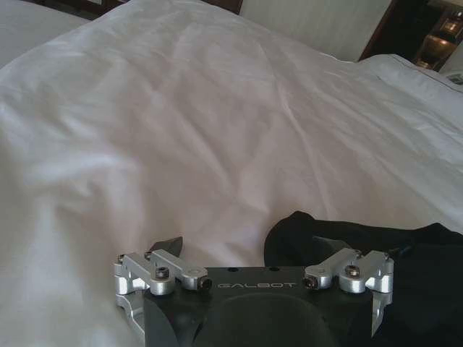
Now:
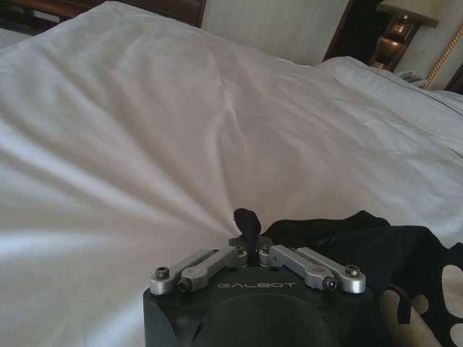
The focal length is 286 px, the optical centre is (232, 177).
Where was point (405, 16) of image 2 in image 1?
[459, 13]
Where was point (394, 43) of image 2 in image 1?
[443, 42]
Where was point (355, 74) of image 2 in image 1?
[402, 74]
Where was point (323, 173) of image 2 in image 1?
[380, 178]
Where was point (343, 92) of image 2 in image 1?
[391, 93]
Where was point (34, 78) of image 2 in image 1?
[103, 63]
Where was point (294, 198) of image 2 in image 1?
[356, 201]
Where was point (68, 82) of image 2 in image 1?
[134, 68]
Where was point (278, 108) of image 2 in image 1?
[329, 106]
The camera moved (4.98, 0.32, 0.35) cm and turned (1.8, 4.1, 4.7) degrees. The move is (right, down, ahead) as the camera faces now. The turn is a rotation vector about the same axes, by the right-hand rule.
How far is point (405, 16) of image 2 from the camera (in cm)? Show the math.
In image 1: (459, 13)
Lens distortion: small
Corrected for the turn = (459, 13) rotated by (-1.8, -4.1, -4.7) degrees = (411, 16)
Shift in x = 411 - 405 = 6 px, too small to triangulate
Depth ~ 203.9 cm
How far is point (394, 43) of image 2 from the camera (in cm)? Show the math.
In image 1: (443, 42)
Lens distortion: small
Corrected for the turn = (443, 42) rotated by (-1.8, -4.1, -4.7) degrees = (400, 44)
Shift in x = 400 - 394 = 6 px, too small to triangulate
Depth ~ 209.5 cm
